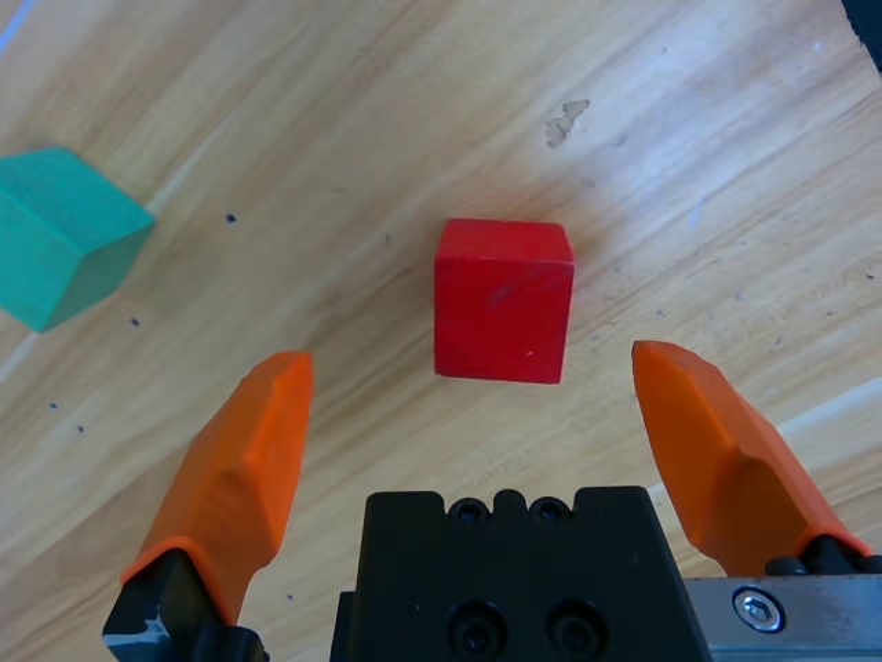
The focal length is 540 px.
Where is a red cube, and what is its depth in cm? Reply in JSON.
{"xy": [505, 298], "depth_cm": 15.7}
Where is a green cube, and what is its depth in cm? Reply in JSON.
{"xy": [62, 235], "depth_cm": 16.6}
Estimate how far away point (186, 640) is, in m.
0.075
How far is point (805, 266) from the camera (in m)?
0.184
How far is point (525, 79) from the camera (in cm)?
16.8
